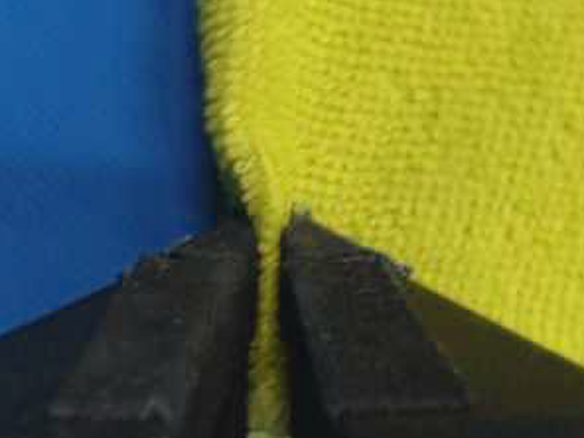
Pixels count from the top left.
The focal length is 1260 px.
Operator: Has the point at (18, 6) got more than 210mm of space between it and the camera? Write 1 for yes and 0 for no.
Robot: 0
Operator: When you look at this picture and think about how far things are from the camera, which would you say is nearer, the point at (533, 121) or the point at (354, 360)?
Robot: The point at (354, 360) is the nearer one.
Operator: The point at (419, 253) — depth?
Robot: I'd estimate 158mm.
Operator: What's the camera depth reading for the point at (8, 425)?
Robot: Maybe 78mm.
